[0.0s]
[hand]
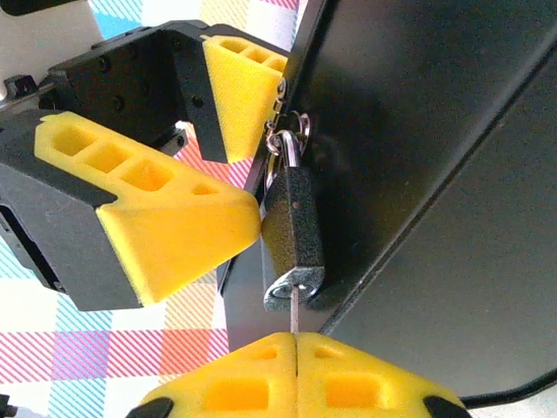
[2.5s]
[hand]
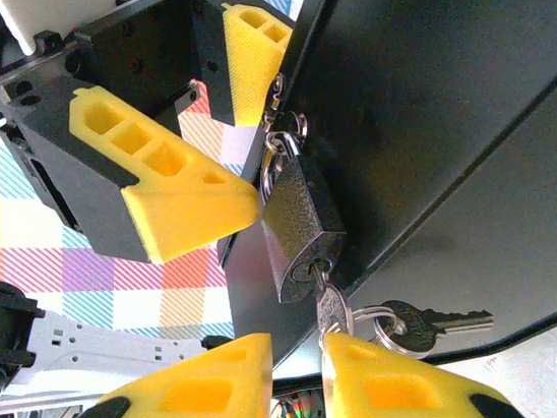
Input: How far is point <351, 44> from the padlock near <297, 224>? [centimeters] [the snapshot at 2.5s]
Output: 5.1cm
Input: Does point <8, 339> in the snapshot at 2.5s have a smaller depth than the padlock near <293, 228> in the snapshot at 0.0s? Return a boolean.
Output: False
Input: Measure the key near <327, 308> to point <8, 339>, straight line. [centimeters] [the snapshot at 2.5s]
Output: 36.5cm
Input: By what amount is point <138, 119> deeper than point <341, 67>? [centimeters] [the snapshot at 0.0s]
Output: 6.6cm
